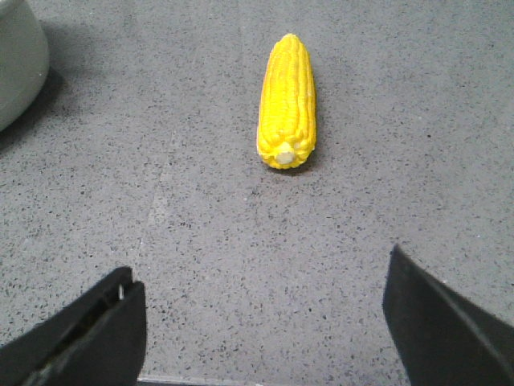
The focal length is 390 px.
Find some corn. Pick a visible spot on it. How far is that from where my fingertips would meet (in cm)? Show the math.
Where the fingertips would meet: at (264, 292), depth ≈ 11.7 cm
Corn: at (286, 132), depth ≈ 30.8 cm
Ahead = object depth − fingertip depth = 30.8 − 11.7 = 19.1 cm
Right of the fingertips ≈ 2.2 cm
Down from the fingertips ≈ -7.2 cm
Straight-line distance = √(ahead² + right² + down²) = √(19.1² + 2.2² + (-7.2)²) = 20.5 cm
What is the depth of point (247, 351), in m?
0.251
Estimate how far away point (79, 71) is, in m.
0.446
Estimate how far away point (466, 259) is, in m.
0.286
